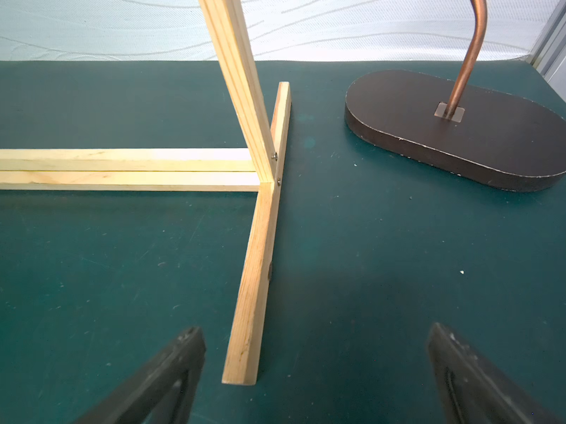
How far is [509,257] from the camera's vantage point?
0.525 ft

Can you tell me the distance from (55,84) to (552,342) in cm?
62.0

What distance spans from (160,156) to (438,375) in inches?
9.49

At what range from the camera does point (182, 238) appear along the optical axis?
0.207 meters

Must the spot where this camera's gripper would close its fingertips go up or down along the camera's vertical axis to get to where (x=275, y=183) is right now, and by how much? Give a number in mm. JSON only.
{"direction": "up", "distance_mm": 71}

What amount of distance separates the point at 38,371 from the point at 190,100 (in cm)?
28.5

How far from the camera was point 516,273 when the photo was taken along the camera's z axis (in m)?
0.153

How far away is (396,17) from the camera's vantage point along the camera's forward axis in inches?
12.12

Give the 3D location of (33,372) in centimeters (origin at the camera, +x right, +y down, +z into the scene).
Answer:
(-14.8, 9.0, 16.5)

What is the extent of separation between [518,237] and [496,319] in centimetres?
7.1

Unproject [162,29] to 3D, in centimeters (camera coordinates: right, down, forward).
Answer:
(-19.0, -27.3, 40.3)

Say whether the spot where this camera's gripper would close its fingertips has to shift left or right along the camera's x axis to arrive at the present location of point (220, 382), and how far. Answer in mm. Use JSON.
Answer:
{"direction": "left", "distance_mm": 52}

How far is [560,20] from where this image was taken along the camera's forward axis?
25.8cm

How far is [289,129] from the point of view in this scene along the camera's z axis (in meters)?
0.273

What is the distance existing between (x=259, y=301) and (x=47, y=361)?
0.445 feet

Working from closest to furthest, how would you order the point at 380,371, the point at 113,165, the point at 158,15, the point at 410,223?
the point at 380,371, the point at 410,223, the point at 113,165, the point at 158,15

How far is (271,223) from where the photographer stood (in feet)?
0.606

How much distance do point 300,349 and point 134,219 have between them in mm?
175

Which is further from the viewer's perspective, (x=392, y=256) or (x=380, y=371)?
(x=392, y=256)

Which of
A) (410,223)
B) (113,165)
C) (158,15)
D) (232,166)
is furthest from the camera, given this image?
(158,15)

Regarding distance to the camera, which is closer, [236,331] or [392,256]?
[236,331]

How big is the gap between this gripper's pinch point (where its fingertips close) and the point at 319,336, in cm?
6.2

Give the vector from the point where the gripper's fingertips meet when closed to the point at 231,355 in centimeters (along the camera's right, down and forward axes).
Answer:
(-4.3, 2.2, 3.9)

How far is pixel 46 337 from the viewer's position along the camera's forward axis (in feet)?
0.578

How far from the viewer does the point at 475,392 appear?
0.218ft

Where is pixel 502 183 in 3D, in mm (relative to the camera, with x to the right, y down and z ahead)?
(190, -23, 184)

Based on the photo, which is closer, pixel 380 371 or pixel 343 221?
pixel 380 371
